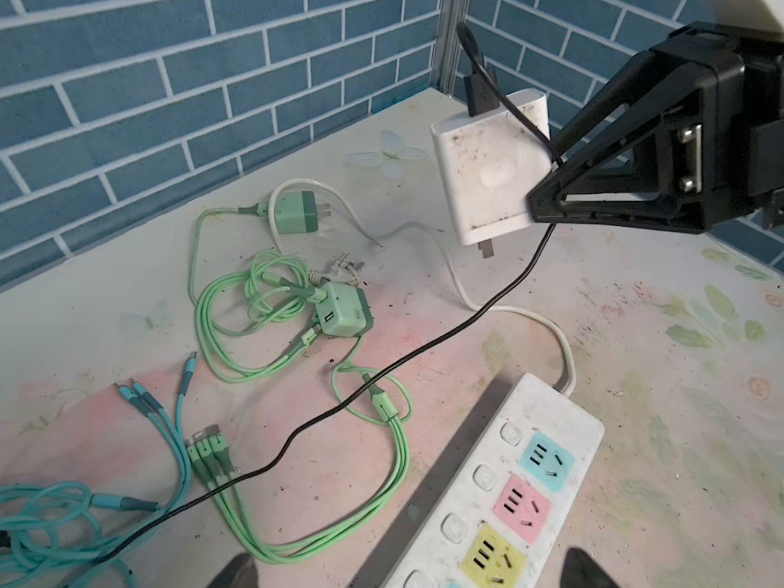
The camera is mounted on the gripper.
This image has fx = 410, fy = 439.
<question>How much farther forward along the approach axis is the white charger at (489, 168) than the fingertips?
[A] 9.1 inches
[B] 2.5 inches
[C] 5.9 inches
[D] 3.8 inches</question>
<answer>C</answer>
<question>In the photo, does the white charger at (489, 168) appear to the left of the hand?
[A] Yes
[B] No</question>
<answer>B</answer>
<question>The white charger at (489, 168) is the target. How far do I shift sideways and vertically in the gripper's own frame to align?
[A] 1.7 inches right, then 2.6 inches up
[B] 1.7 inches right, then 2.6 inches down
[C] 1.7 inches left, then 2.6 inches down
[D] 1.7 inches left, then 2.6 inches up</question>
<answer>A</answer>
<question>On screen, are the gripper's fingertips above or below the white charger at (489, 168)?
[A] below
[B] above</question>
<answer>A</answer>
